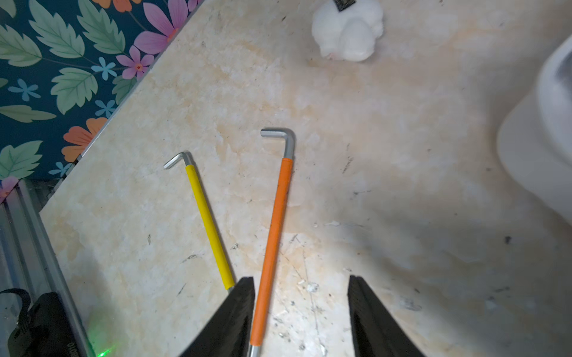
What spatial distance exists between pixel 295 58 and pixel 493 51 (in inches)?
7.19

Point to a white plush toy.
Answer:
(346, 31)

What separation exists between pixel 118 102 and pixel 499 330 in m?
0.55

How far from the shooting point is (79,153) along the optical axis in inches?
13.35

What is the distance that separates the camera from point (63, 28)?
284mm

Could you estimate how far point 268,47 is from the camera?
25.1 centimetres

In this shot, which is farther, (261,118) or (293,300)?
(261,118)

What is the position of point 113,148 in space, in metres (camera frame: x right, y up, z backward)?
(-0.257, 0.038, -0.291)

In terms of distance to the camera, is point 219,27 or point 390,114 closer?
point 390,114

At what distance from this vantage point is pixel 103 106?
34.4 centimetres

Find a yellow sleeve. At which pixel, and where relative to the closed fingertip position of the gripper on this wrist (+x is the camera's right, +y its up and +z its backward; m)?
(208,222), offset (-0.085, 0.005, -0.114)

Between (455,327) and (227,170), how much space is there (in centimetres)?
23.2

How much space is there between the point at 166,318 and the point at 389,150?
264 millimetres

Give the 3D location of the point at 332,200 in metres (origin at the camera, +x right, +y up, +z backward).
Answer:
(0.039, -0.021, -0.186)

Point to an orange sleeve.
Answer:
[274, 234]

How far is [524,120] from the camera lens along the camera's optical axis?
0.15m

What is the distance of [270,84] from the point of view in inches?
9.27

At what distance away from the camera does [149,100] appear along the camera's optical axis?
296 millimetres

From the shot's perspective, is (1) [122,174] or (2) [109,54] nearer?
(1) [122,174]

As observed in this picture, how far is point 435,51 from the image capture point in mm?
188
